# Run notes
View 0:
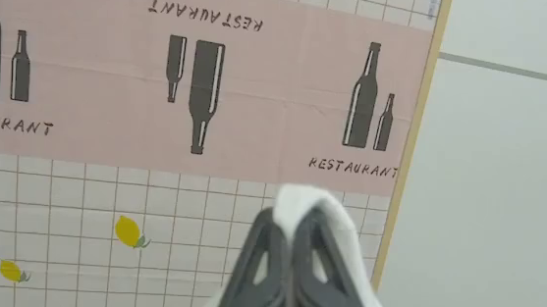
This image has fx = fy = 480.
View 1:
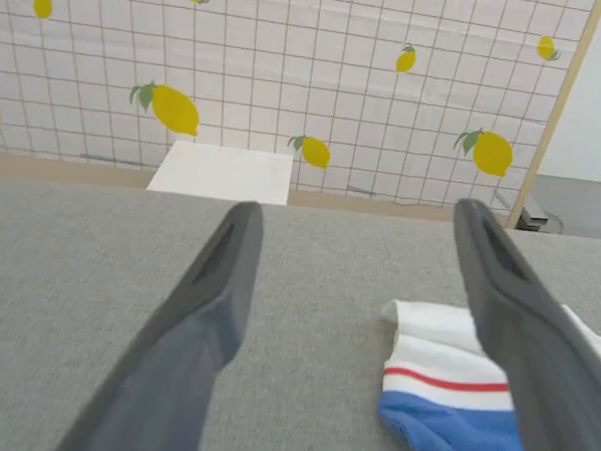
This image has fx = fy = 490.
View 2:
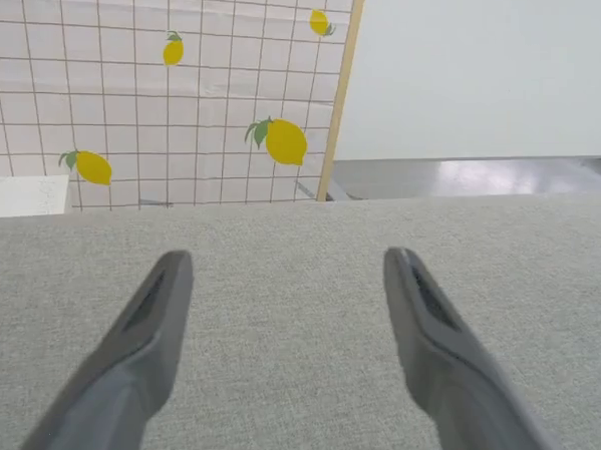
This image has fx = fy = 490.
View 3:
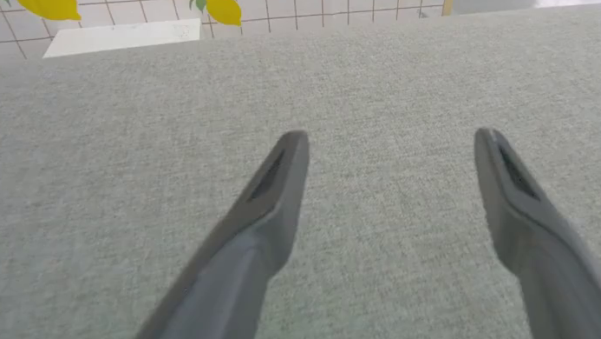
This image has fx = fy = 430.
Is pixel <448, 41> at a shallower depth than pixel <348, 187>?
no
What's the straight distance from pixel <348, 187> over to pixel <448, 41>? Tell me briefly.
Straight line: 5.1 inches.
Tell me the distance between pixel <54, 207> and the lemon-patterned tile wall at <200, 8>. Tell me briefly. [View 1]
Around 20.1 inches.
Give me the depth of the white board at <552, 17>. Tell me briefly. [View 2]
Around 45.5 inches.
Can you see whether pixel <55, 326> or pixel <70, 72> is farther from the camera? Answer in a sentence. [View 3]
Pixel <70, 72> is more distant.
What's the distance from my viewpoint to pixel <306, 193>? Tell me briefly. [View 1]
Roughly 38.2 inches.
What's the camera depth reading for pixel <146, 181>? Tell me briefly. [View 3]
Somewhere near 6.4 inches.
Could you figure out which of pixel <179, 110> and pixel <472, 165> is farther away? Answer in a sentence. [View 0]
It would be pixel <472, 165>.
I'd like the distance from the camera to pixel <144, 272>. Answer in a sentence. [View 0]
I'd estimate 32.3 inches.
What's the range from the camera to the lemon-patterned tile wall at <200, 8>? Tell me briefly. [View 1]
30.3 inches, roughly.
